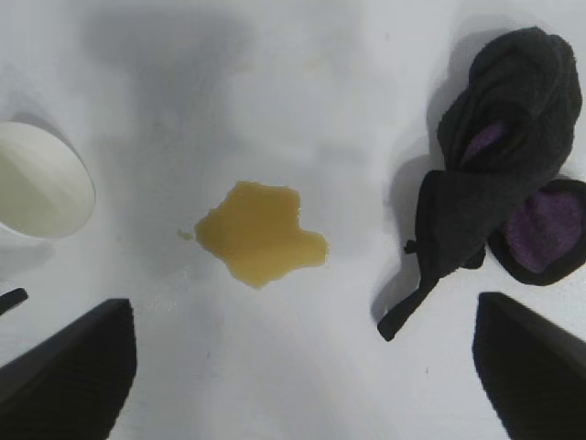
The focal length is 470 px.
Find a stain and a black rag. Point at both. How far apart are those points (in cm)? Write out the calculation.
Stain: at (261, 232), depth ≈ 27.0 cm
Black rag: at (499, 192), depth ≈ 19.6 cm
Gap in the image plane ≈ 10.6 cm
Depth gap = 27.0 − 19.6 = 7.4 cm
Total distance = √(gap in the image plane² + depth gap²) = √(10.6² + 7.4²) = 12.9 cm
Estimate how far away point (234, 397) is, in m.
0.29
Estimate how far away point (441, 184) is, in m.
0.21
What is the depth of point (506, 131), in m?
0.19
